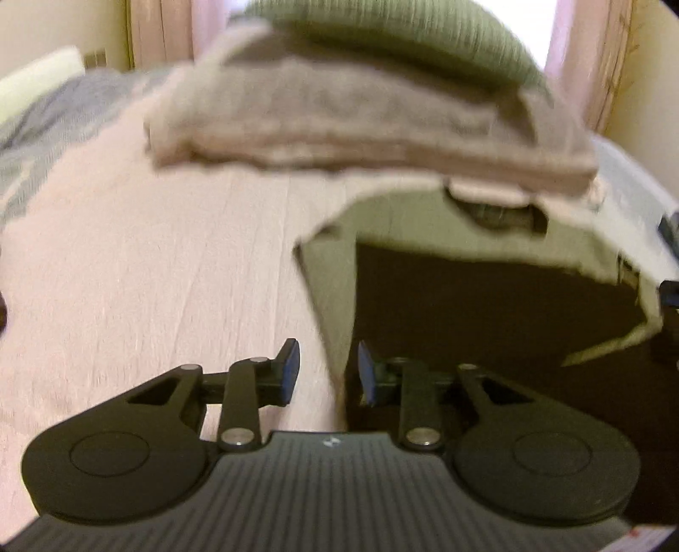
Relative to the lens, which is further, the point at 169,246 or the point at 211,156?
the point at 211,156

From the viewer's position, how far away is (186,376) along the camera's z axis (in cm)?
8.4

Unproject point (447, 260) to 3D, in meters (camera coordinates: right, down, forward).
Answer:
(0.099, -0.013, 0.271)

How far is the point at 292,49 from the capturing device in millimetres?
354

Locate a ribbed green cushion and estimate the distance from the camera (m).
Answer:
[403, 38], 0.321 m

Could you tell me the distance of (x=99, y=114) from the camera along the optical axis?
1.777 feet

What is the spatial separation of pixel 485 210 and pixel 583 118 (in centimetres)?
182.1

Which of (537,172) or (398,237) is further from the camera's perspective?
(537,172)

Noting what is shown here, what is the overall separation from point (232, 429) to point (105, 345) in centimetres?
20.7

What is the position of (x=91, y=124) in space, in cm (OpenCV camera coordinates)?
(-55.6, -34.3, 49.8)

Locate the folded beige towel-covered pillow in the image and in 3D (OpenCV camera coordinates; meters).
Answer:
(361, 127), at (0.031, -0.183, 0.363)

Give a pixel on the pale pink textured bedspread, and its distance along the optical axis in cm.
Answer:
(148,276), 24.9 cm

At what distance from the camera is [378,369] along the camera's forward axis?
102mm

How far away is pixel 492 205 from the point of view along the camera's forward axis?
35.9 cm

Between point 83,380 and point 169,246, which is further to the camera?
point 169,246

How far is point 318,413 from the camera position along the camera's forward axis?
7.30 inches

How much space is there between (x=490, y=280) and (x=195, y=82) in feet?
1.420

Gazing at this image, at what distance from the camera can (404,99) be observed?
1.186 ft

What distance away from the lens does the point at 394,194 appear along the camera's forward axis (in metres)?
0.316

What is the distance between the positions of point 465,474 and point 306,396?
157 millimetres
